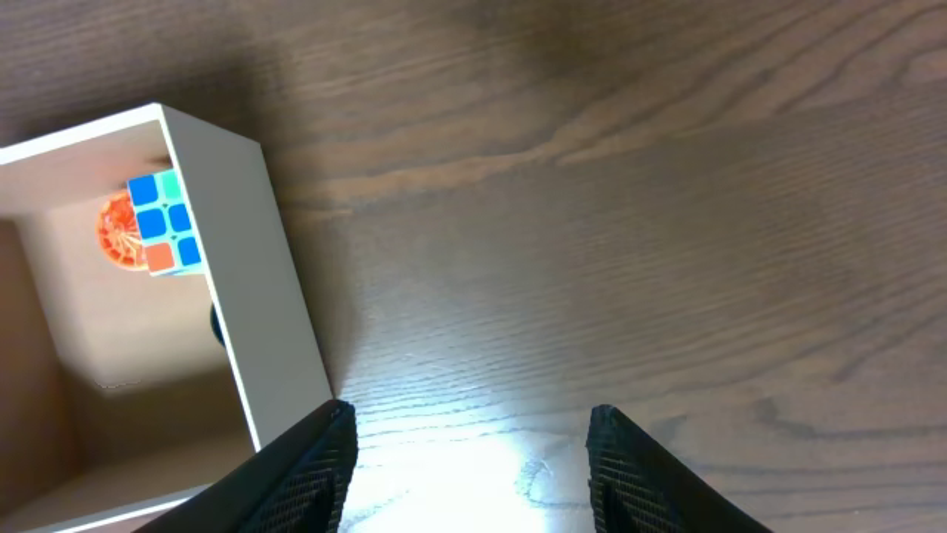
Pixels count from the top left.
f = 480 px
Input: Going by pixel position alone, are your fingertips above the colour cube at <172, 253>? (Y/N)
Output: N.
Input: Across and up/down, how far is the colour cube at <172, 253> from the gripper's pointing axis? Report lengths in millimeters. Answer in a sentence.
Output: The in-plane displacement from the gripper axis to the colour cube at <172, 253> amounts to 166 millimeters to the left and 34 millimeters down.
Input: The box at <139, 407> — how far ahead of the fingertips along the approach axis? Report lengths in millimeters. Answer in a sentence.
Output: Counting only the direction the gripper points, the box at <139, 407> is ahead of the jaw tips by 185 millimeters.
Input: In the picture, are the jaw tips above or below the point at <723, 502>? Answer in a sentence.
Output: In the picture, the jaw tips are above the point at <723, 502>.
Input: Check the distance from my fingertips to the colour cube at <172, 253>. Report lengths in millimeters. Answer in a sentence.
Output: The gap between the jaw tips and the colour cube at <172, 253> is about 241 millimeters.
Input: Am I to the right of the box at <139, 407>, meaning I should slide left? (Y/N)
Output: Y
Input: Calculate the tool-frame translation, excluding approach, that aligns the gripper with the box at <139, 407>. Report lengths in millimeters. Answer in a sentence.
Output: The sideways and vertical offset from the gripper's axis to the box at <139, 407> is 230 millimeters to the left and 156 millimeters down.
